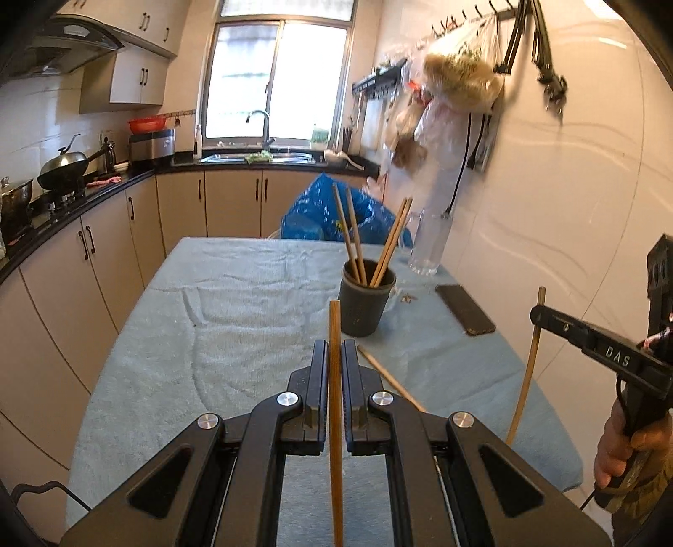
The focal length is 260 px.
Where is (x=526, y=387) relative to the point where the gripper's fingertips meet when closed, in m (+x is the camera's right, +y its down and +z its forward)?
(0.175, 0.063, 0.042)

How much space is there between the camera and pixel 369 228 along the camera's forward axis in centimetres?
76.8

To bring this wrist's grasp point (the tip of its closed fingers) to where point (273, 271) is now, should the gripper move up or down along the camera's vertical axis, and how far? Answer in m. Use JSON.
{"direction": "up", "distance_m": 0.054}

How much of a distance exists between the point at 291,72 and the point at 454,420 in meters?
2.297

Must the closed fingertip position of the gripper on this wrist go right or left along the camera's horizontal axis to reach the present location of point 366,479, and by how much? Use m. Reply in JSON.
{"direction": "right", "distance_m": 0.034}

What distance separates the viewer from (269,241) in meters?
0.645

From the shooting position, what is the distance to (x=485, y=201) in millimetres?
640

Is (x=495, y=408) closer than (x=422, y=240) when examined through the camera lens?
Yes

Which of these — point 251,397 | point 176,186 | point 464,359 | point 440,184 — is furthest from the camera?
point 176,186

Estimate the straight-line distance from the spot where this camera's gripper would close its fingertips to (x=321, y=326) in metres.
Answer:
0.288

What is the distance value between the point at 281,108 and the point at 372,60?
0.850 m

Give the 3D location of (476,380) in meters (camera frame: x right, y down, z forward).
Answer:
(0.227, 0.160, 0.348)

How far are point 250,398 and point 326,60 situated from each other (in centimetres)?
229.8

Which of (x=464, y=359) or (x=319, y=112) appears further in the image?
(x=319, y=112)

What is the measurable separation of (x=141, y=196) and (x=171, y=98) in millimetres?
1011

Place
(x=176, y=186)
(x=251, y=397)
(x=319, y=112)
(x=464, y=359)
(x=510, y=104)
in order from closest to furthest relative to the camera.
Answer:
(x=251, y=397)
(x=464, y=359)
(x=510, y=104)
(x=176, y=186)
(x=319, y=112)

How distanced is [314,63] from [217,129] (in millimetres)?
971

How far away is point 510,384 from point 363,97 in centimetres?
187.9

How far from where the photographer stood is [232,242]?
0.613 metres

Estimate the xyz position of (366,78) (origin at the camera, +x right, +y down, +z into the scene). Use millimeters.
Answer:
(199, -1271, 1259)

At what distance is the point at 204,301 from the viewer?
41.7 cm

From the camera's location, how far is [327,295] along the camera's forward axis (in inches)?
19.34

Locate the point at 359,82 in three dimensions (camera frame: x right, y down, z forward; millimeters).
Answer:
(170, -1384, 1418)

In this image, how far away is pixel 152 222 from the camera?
1317mm

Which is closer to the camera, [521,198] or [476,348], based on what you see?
[476,348]

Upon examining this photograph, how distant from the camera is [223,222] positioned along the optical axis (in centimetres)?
152.7

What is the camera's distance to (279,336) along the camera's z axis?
0.382 metres
